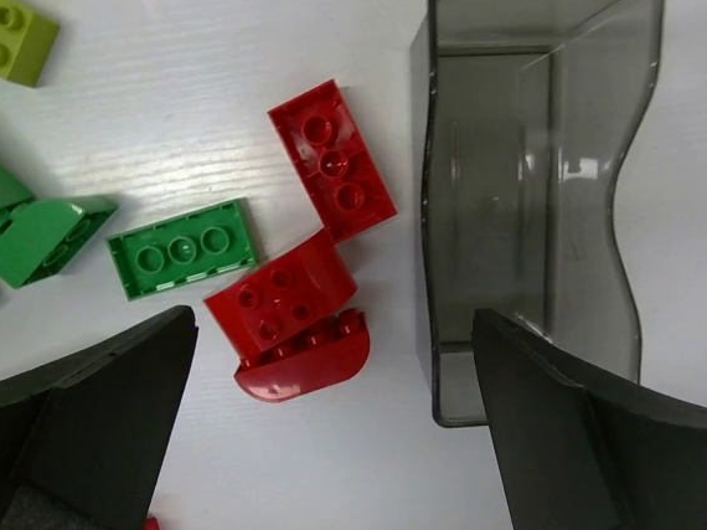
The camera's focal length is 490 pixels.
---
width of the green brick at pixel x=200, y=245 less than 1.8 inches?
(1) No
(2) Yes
2
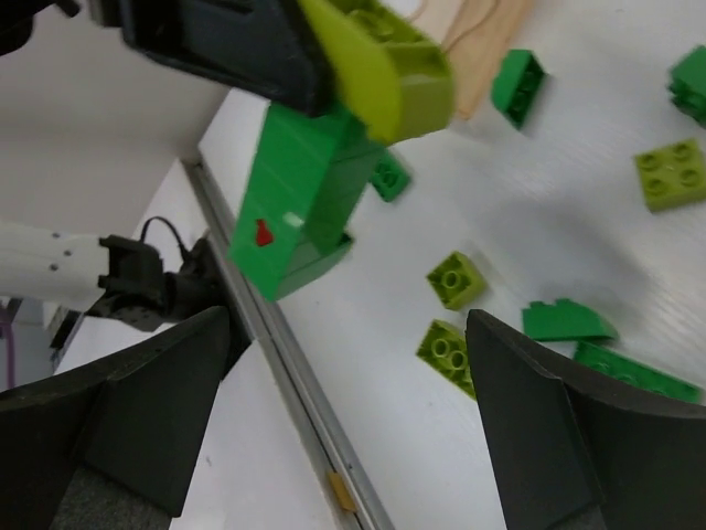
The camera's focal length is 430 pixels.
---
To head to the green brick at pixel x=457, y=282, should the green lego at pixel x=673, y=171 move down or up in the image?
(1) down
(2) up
1
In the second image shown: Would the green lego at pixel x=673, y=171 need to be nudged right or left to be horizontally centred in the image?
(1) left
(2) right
1
